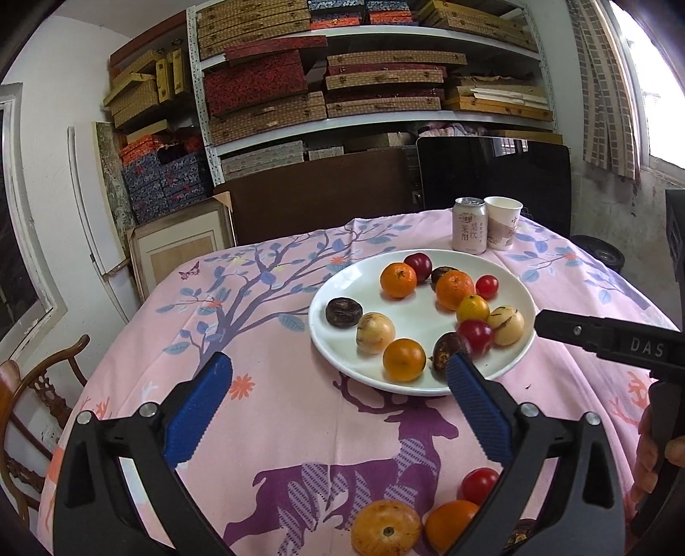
Question: What depth does the camera see the drink can at? It may not be in the frame, in which case answer 'none'.
Answer: about 0.394 m

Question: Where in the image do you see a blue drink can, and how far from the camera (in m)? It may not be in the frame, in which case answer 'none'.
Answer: none

Question: Which is farther away in this picture, point x=295, y=341 or the cherry tomato at x=479, y=486? It may not be in the frame, in which case answer 'none'.
Answer: point x=295, y=341

Question: Quick one: depth of the paper cup? It may not be in the frame, in which case answer 'none'.
Answer: about 0.376 m

Question: Find the white plate. Give the pixel, then the depth in m. It may not be in the frame, in which case answer 'none'.
Answer: x=367, y=294, 0.348 m

